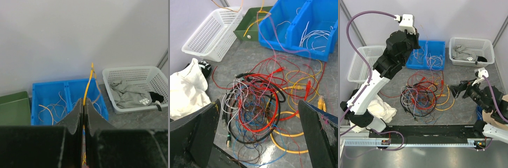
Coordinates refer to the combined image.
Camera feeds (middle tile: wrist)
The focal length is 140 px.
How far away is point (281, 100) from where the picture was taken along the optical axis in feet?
1.63

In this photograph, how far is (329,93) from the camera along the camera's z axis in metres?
0.44

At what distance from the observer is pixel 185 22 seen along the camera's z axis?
2.553 ft

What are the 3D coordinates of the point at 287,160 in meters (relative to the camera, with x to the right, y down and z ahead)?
(0.099, 0.223, 0.399)

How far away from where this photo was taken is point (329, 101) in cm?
43.1

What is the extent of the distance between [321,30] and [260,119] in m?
0.46

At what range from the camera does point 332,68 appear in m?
0.48

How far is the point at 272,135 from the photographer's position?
1.456 feet

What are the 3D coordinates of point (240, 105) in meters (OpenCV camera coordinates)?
(-0.050, 0.081, 0.530)

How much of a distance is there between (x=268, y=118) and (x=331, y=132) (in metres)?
0.41

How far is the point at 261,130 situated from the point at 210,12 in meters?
0.80

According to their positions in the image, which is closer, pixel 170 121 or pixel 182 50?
pixel 170 121

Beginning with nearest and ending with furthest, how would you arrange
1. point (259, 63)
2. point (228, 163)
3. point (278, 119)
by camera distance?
point (278, 119)
point (228, 163)
point (259, 63)

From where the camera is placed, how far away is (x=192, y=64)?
738 mm

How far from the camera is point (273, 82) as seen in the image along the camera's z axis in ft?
1.81

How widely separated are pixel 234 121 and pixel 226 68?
0.946ft

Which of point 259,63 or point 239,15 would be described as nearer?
point 259,63
